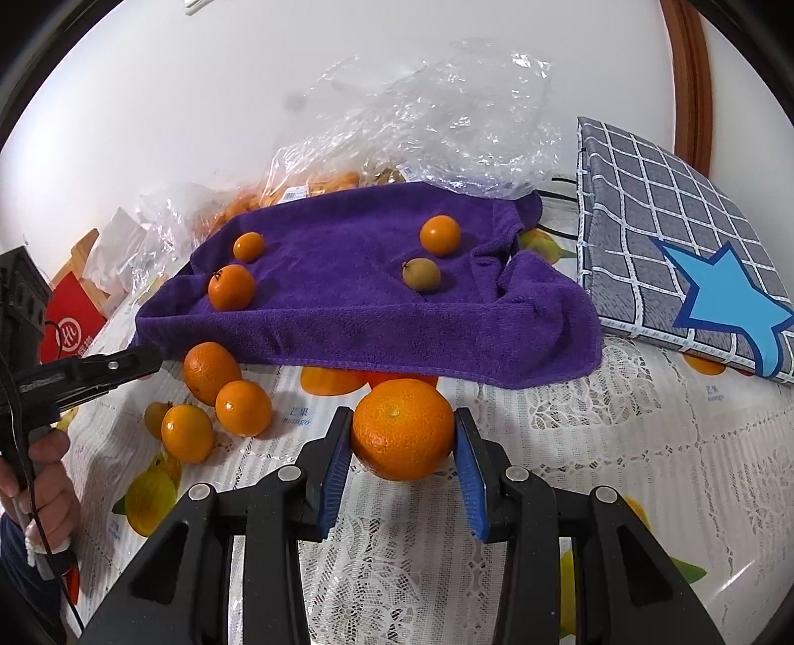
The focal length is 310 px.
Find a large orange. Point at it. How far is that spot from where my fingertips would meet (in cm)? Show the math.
Where the fingertips would meet: at (405, 422), depth ≈ 12.9 cm
Large orange: at (403, 429), depth ≈ 9.9 cm
Forward = object depth - fingertip depth = 9.9 - 12.9 = -3.0 cm
Right of the fingertips ≈ -0.1 cm
Down from the fingertips ≈ -0.6 cm
Straight-line distance = √(forward² + right² + down²) = √((-3.0)² + (-0.1)² + (-0.6)²) = 3.1 cm
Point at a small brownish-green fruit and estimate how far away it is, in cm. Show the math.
Location: (421, 273)
Edges: (402, 275), (441, 275)
Span in the image = 441 - 402 = 39 px
True span ≈ 2.5 cm
Distance from the camera = focal length × true span / span in the image = 310 × 2.5 / 39 = 19.9 cm
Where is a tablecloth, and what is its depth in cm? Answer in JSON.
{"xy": [621, 437], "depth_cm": 11.3}
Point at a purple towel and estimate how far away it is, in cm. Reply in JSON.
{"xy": [367, 293], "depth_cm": 21.5}
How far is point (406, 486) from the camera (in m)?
0.122
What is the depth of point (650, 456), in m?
0.102
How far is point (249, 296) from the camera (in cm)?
22.8
